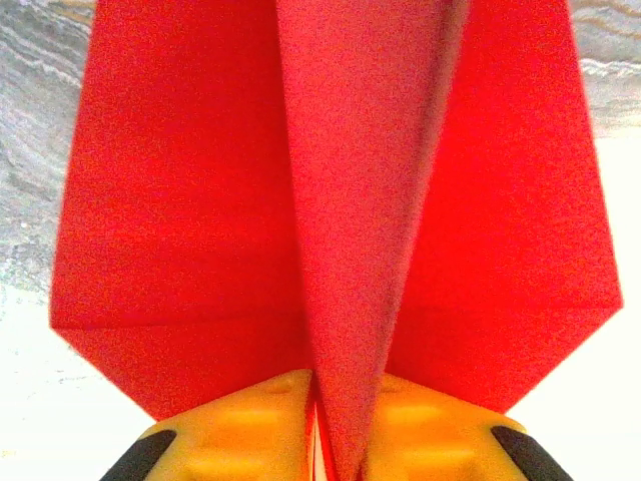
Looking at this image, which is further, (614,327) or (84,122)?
(614,327)

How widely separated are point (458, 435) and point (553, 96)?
0.072 metres

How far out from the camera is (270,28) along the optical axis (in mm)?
77

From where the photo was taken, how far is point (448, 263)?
0.091 metres

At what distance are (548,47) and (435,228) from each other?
0.145 feet

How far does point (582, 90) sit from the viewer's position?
85 millimetres

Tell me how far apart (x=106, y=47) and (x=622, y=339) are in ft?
0.480

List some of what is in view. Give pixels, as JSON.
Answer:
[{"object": "paper plane", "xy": [361, 200]}]

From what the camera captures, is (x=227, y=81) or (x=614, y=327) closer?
(x=227, y=81)

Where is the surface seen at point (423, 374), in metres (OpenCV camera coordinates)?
(0.022, 0.030, 0.089)

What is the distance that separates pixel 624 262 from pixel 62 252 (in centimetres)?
13.6

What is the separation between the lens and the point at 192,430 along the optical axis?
0.064 m

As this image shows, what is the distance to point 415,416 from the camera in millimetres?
69

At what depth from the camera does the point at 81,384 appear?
0.324ft

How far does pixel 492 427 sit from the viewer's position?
63 mm

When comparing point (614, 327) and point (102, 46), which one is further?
point (614, 327)

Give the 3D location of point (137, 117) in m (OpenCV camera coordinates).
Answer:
(-0.038, -0.025, 0.079)

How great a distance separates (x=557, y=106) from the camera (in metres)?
0.085
